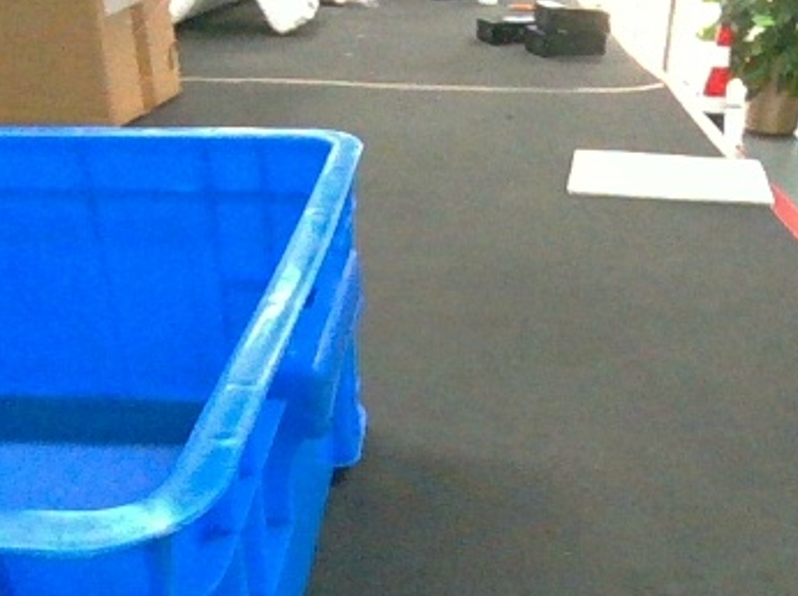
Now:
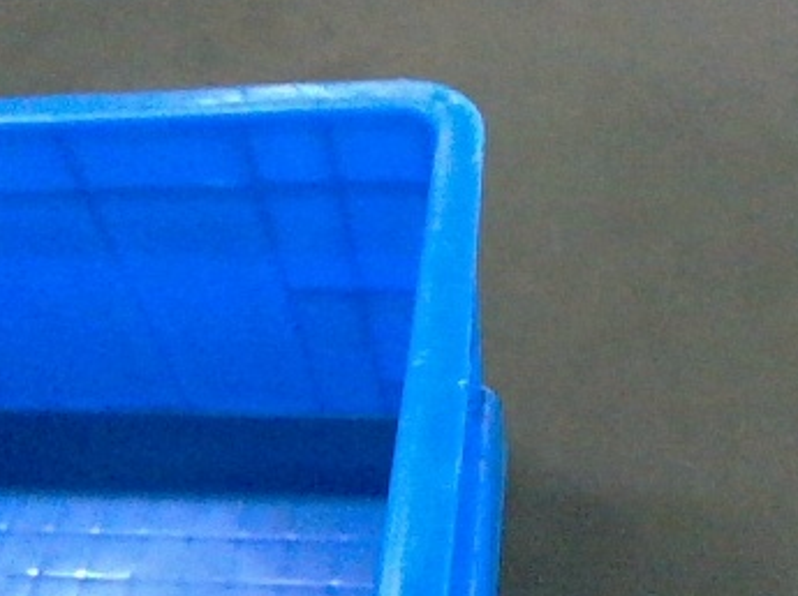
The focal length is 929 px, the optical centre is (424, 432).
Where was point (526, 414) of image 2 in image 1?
[390, 415]
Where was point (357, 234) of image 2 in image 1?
[271, 223]
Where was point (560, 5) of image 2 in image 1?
[439, 213]
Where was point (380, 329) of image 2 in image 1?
hidden
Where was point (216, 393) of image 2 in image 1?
[152, 376]
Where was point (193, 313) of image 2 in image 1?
[146, 293]
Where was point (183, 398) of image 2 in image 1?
[126, 381]
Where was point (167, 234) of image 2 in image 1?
[139, 221]
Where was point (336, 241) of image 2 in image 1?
[256, 229]
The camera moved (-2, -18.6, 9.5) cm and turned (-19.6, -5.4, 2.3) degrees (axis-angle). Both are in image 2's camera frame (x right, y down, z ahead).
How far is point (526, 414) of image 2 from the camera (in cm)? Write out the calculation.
In image 1: (390, 415)
Lens distortion: small
With the camera's turn undone = (390, 415) rotated by (19.6, 5.4, -2.3) degrees = (472, 81)
Disparity in y = 81 − 414 = -333 px
Pixels from centre = 81 − 432 = -351 px
Depth = (focal length × move down − pixels from centre × move ahead) ÷ disparity = (929 × (-18.6) − (-351) × 9.5) ÷ (-333) = (-17279.4 − (-3334.5)) ÷ (-333) = -13944.9 ÷ (-333) = 41.9 cm
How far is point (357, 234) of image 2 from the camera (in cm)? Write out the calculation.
In image 1: (271, 223)
Lens distortion: small
With the camera's turn undone = (271, 223) rotated by (19.6, 5.4, -2.3) degrees = (328, -144)
Disparity in y = -144 − 234 = -378 px
Pixels from centre = -144 − 432 = -576 px
Depth = (focal length × move down − pixels from centre × move ahead) ÷ disparity = (929 × (-18.6) − (-576) × 9.5) ÷ (-378) = (-17279.4 − (-5472)) ÷ (-378) = -11807.4 ÷ (-378) = 31.2 cm
